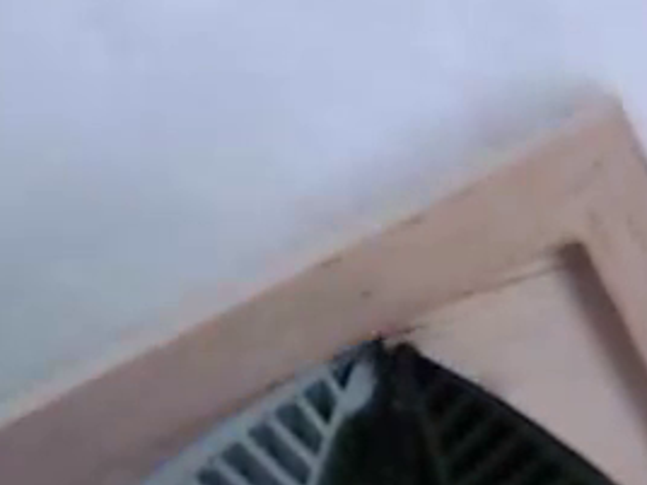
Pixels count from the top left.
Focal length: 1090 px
- Depth reading at pixel (556, 247) in inches? Reply in plain English.
- The depth of pixel (556, 247) is 4.3 in.
- Give me the depth of pixel (401, 27). Measure in inches. Reply in plain English.
- Seen from the camera, pixel (401, 27) lies at a depth of 4.1 in.
- What is the depth value of pixel (568, 160) in inches? Reply in plain English.
- The z-distance from the camera to pixel (568, 160) is 4.1 in.
- Can you measure pixel (100, 421) to pixel (249, 162) in inches? Reply in plain English.
- Taking depth into account, pixel (100, 421) and pixel (249, 162) are 1.3 in apart.
